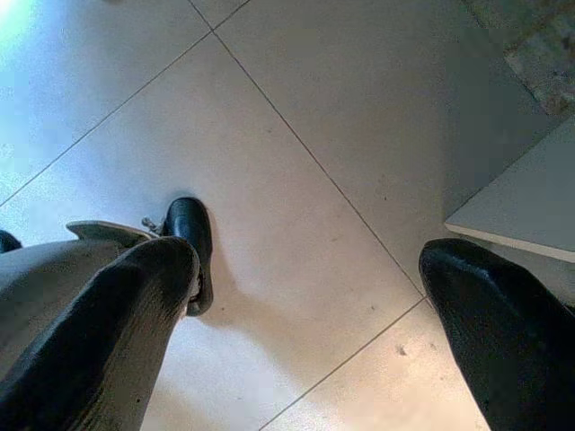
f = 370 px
- From the camera, how far is the spot at pixel (222, 327)? (Unit: centimeters) Digits only.
= 64
- i need the depth for the spot at pixel (368, 221)
(Unit: centimeters) Digits only.
= 63
- how far between the spot at pixel (222, 327) and the spot at pixel (208, 183)
(Unit: centimeters) Digits only.
= 25
- What's the length of the vector from the spot at pixel (234, 202) to the spot at pixel (368, 221)? (Unit: centimeters) Digits only.
= 24
- How far away does the spot at pixel (353, 380) sit from the point where this was shot? (Unit: centimeters) Digits only.
= 67
- Distance from the spot at pixel (183, 109) to the spot at pixel (349, 290)? (Unit: centimeters) Digits only.
= 42
- How far off is the spot at pixel (208, 183) from whoever took this picture? (Unit: centimeters) Digits only.
= 61
